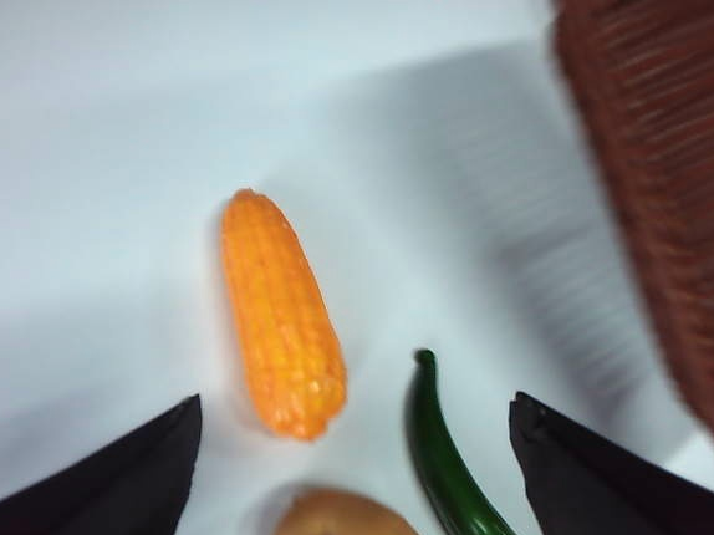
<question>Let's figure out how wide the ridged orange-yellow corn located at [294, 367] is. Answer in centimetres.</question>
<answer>Probably around 4.3 centimetres.</answer>
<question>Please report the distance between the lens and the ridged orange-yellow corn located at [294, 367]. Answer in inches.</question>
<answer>Looks like 10.1 inches.</answer>
